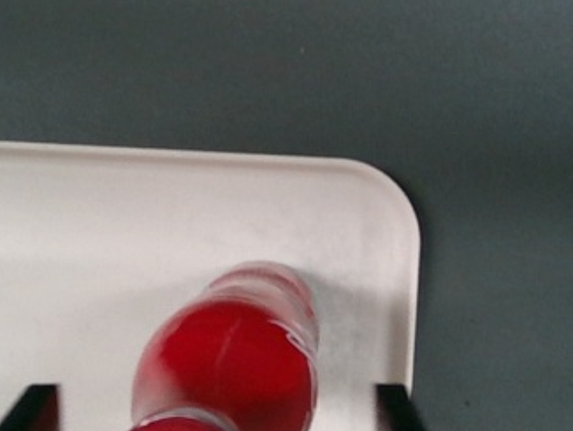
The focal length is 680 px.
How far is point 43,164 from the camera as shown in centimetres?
30.2

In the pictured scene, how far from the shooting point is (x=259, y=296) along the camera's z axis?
0.208m

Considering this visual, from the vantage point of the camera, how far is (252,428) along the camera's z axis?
158 mm

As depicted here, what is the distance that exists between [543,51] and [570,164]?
0.051 meters

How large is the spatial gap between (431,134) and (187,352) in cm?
17.3

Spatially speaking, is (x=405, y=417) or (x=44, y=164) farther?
(x=44, y=164)

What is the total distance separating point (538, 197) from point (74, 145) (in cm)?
20.8

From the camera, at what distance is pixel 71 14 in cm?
30.1

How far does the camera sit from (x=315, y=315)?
29.9 centimetres

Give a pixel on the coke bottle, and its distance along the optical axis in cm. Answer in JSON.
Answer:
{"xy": [225, 387], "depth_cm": 16.1}

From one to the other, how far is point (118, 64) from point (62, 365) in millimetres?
138

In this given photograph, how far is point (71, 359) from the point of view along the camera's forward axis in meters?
0.304

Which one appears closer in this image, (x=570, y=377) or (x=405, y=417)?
(x=405, y=417)

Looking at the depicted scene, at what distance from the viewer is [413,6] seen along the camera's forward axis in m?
0.301

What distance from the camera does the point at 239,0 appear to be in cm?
30.1

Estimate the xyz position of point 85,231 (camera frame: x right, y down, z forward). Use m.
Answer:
(-0.091, 0.007, 0.302)

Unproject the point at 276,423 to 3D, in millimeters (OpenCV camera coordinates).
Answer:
(-3, 50, 167)
